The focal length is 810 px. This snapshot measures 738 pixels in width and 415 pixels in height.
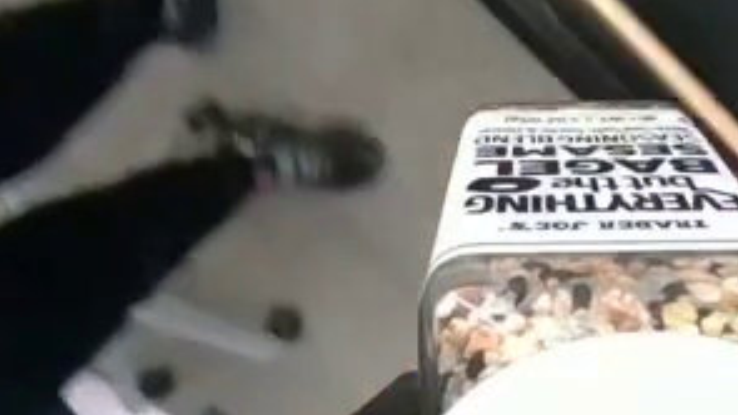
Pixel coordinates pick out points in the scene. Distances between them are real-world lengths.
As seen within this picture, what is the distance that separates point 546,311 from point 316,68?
1164 mm

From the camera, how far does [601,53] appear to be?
0.212 m

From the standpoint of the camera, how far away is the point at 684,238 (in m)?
0.085

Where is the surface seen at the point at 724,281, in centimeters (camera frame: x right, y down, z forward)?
(3.8, 0.8, 8.1)

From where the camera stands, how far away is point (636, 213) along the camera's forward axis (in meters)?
0.093

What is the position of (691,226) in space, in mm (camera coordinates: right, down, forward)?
(37, 2, 88)

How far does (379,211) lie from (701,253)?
1203mm

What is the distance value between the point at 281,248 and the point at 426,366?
1.323 m

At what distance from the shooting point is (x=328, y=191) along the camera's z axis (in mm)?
1310

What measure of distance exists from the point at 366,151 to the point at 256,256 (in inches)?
12.25

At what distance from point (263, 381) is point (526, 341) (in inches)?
60.56

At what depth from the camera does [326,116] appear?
1253mm

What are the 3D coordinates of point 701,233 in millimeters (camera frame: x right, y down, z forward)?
(37, 3, 86)

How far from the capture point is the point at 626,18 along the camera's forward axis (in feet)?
0.680

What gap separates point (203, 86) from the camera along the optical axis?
4.365 feet

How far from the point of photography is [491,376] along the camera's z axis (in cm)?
8.2

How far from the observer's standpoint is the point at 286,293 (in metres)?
1.445

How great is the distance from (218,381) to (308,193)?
504mm
